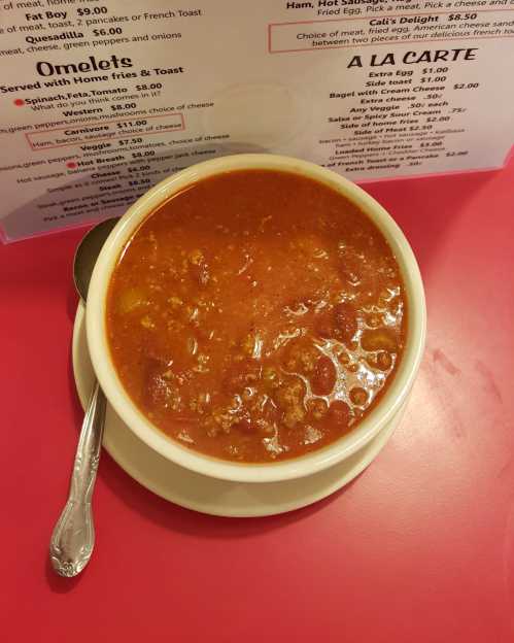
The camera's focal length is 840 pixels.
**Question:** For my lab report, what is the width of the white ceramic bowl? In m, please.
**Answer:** 0.129 m

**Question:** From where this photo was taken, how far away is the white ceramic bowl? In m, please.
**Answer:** 0.322 m

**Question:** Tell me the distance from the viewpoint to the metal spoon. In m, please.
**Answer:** 0.348 m

